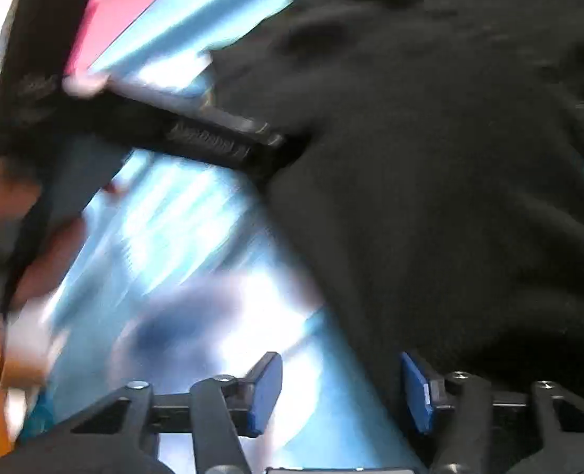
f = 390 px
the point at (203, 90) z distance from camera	33.2 cm
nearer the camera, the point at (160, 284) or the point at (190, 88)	the point at (160, 284)
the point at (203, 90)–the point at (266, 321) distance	22.7 cm
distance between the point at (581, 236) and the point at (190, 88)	33.4 cm
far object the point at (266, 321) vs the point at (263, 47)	the point at (263, 47)
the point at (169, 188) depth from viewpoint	28.5 cm
